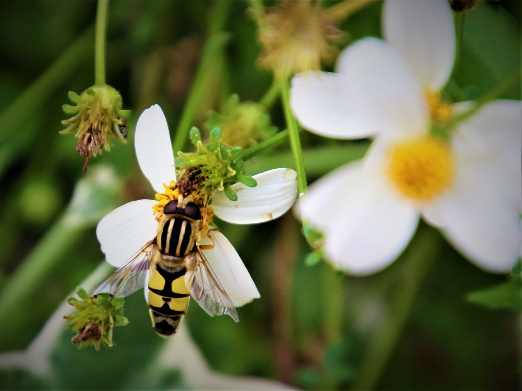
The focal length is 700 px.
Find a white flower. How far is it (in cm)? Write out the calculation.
Pixel: (162, 172)
Edge pixels: (115, 209), (279, 215)
Span in the image = √((279 − 115)² + (215 − 209)²) = 164 px
Real span ≈ 1.6 cm
Depth = focal length × real span ÷ span in the image = 700 × 1.6 ÷ 164 = 6.8 cm
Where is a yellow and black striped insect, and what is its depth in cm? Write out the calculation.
Pixel: (172, 271)
Edge pixels: (166, 336), (180, 196)
Span in the image = √((180 − 166)² + (336 − 196)²) = 141 px
Real span ≈ 1.4 cm
Depth = focal length × real span ÷ span in the image = 700 × 1.4 ÷ 141 = 7.0 cm
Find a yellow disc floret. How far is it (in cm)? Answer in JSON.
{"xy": [421, 168], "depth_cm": 5.9}
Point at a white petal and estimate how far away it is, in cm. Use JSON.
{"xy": [359, 218], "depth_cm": 5.8}
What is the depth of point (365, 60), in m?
0.057
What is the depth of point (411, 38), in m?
0.061
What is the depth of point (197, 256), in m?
0.073
